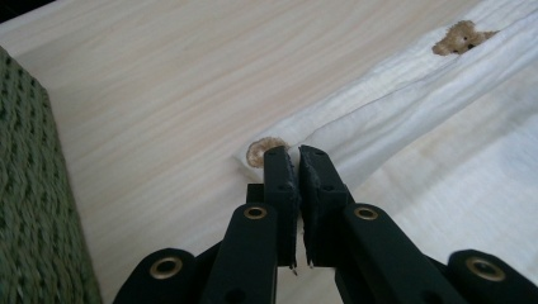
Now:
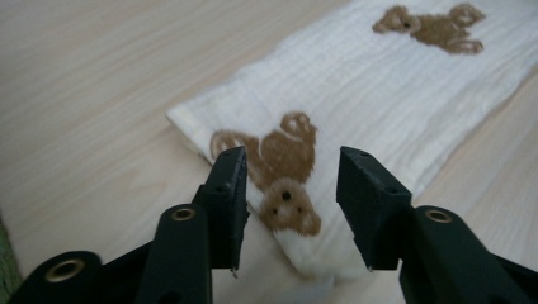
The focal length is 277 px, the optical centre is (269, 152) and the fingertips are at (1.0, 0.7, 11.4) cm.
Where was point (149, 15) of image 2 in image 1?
[231, 50]
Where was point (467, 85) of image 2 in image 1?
out of view
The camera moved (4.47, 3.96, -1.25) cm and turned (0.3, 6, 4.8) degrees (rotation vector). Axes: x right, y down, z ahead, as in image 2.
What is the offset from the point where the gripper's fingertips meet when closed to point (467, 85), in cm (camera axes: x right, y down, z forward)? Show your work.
In image 1: out of view, so can't triangulate
Depth by eye ≈ 19.2 cm
Right of the camera ≈ 13.9 cm
Down from the camera ≈ -4.7 cm
Offset = (right, down, depth) − fingertips = (13.9, -4.7, 19.2) − (1.0, 0.7, 11.4) = (12.9, -5.4, 7.8) cm
Between the fingers? no
